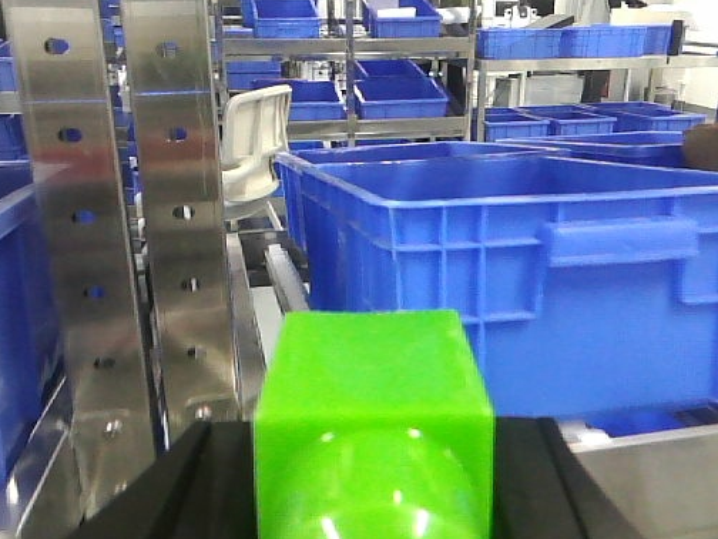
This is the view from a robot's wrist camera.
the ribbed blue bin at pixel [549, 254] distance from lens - 43.6 centimeters
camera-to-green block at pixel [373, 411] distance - 8.8 centimeters
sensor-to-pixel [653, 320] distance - 49.2 centimeters
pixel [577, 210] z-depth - 44.2 centimeters
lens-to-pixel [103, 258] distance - 41.7 centimeters
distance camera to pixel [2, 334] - 46.3 centimeters
